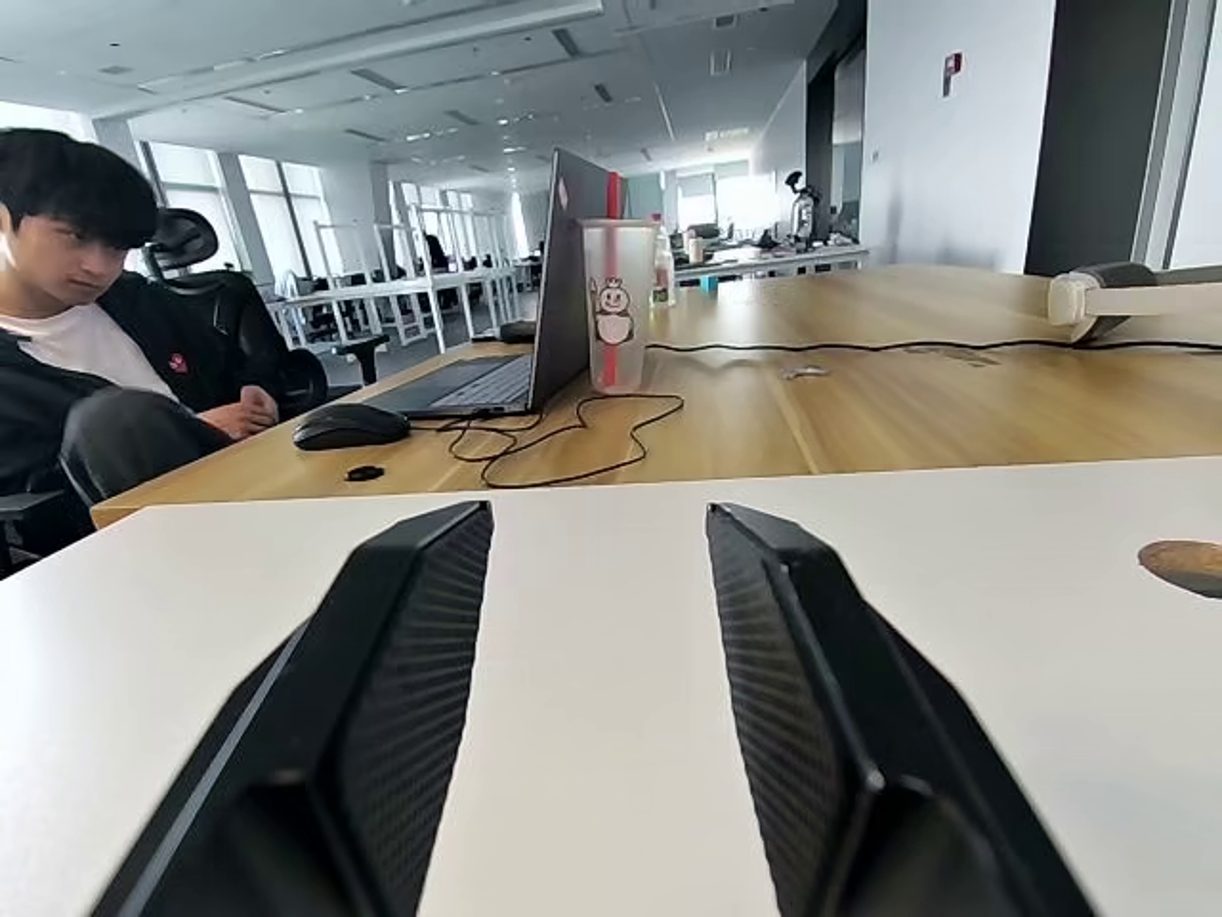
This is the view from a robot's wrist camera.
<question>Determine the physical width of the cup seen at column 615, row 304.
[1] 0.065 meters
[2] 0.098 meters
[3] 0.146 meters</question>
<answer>[1] 0.065 meters</answer>
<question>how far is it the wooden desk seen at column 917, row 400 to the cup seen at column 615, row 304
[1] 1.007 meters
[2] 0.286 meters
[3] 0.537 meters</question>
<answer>[2] 0.286 meters</answer>
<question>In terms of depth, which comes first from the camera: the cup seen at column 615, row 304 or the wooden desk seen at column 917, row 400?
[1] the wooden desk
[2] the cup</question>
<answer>[1] the wooden desk</answer>
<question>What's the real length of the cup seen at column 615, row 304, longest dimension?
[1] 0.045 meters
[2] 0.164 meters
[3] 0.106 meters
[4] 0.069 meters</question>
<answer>[2] 0.164 meters</answer>
